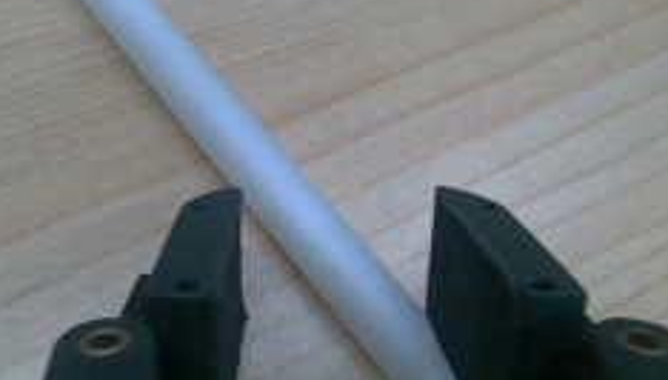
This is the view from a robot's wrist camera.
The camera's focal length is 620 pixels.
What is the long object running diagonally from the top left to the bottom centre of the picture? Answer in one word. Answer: Rod
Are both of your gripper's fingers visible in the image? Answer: Yes, both are visible.
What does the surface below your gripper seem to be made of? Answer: Light-coloured wood
Estimate the distance from the camera to the white rod located at column 269, row 175. Use millimetres. Answer: ~125 mm
